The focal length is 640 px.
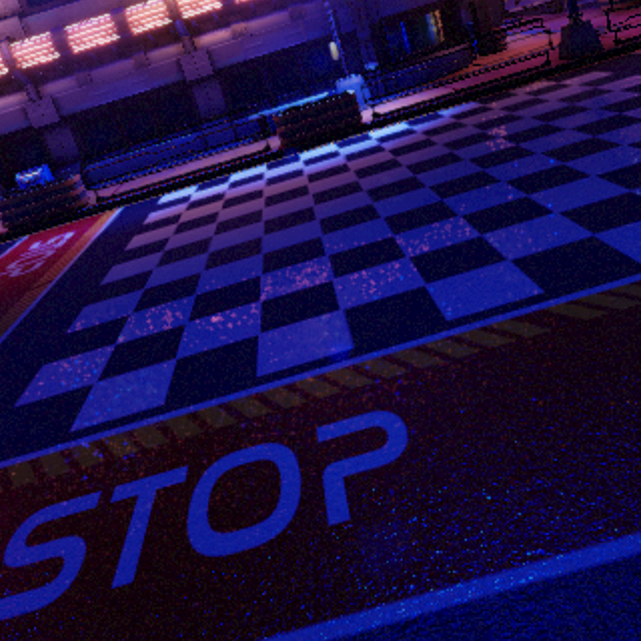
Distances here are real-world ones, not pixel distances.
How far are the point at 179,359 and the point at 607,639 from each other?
4830 millimetres

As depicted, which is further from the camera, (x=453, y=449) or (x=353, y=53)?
(x=353, y=53)

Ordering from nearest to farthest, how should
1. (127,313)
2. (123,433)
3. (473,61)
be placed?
(123,433), (127,313), (473,61)

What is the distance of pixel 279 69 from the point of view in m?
19.8

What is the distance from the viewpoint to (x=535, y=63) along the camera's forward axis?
1730 cm

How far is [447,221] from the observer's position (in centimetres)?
831

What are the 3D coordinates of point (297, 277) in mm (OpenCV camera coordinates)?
(-292, -578, 8036)

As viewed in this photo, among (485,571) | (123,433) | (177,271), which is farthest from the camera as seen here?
(177,271)

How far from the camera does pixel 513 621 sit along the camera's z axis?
10.5 ft

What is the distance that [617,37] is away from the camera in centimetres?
1737

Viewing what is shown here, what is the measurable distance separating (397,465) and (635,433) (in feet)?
4.82

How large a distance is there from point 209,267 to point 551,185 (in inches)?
195

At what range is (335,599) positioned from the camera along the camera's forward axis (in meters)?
3.59

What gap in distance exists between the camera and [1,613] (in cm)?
423

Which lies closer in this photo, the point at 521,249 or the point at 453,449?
the point at 453,449

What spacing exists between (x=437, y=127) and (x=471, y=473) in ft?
37.4

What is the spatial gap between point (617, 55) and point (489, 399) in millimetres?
14770

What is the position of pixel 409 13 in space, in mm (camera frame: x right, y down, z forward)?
(2834, -9808, 19324)

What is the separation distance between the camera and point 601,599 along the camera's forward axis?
124 inches

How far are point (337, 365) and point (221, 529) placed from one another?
191cm

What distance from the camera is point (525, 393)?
4.66 meters

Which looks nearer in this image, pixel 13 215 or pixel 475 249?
pixel 475 249

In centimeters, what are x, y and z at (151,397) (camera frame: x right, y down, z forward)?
(-162, 70, 626)
